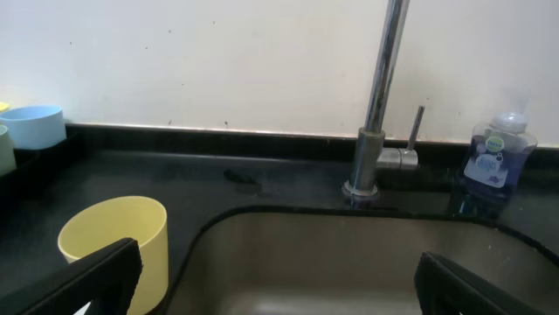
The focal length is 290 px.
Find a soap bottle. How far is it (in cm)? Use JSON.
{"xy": [503, 144], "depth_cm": 43.0}
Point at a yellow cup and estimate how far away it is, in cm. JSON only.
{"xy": [125, 217], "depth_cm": 26.6}
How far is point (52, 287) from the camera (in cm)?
6.5
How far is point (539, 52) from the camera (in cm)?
45.4
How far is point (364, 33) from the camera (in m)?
0.440
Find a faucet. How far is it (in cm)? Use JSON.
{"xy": [373, 157], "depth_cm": 40.1}
